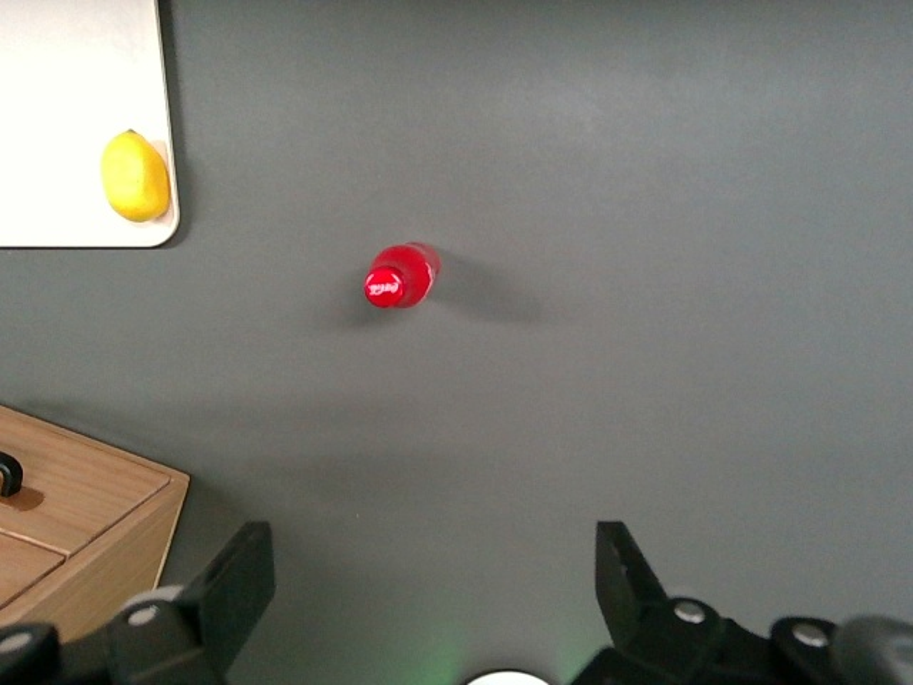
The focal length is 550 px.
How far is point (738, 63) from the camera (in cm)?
51.8
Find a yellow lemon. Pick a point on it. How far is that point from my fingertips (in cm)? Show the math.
Where the fingertips would meet: pixel (428, 532), depth ≈ 15.5 cm
Yellow lemon: pixel (134, 171), depth ≈ 50.3 cm
Forward = object depth - fingertip depth = 50.3 - 15.5 = 34.8 cm
Right of the fingertips ≈ -29.3 cm
Down from the fingertips ≈ -21.2 cm
Total distance = √(forward² + right² + down²) = √(34.8² + (-29.3)² + (-21.2)²) = 50.2 cm
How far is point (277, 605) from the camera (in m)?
0.649
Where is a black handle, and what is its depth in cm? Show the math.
Location: (10, 470)
Edges: (11, 457), (11, 495)
Apparent size = 495 - 457 = 38 px
True size ≈ 3.3 cm
Depth = focal length × true size / apparent size = 550 × 3.3 / 38 = 47.8 cm
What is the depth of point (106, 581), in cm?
50.1
